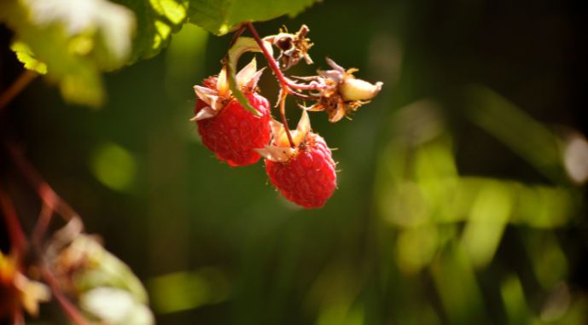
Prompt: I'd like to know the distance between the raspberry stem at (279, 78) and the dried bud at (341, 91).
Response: 0.6 inches

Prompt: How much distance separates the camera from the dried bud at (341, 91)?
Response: 10.2 inches

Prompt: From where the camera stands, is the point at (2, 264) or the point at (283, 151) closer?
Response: The point at (283, 151)

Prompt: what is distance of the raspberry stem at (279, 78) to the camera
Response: 10.3 inches

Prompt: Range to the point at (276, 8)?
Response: 9.6 inches

